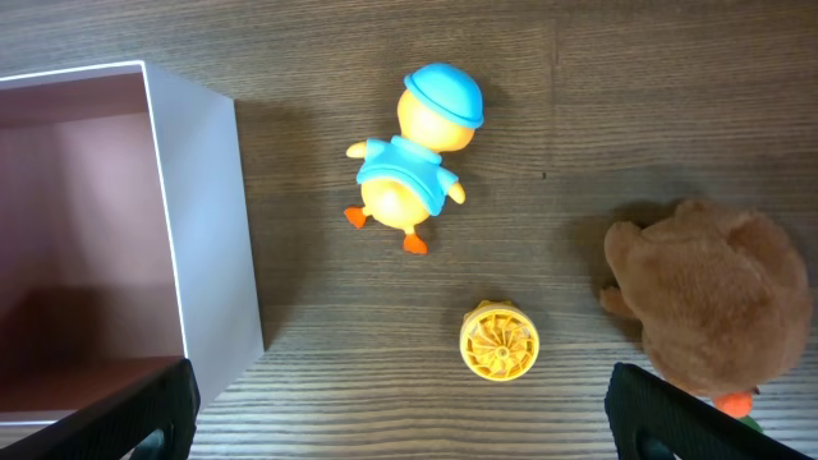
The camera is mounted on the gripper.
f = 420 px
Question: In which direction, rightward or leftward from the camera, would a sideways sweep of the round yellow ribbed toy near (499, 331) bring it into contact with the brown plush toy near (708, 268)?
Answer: rightward

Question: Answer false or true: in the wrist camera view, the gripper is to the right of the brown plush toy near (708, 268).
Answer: false

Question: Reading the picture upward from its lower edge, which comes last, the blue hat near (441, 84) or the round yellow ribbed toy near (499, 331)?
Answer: the blue hat

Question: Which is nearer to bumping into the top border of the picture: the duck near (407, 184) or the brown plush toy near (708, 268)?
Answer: the duck

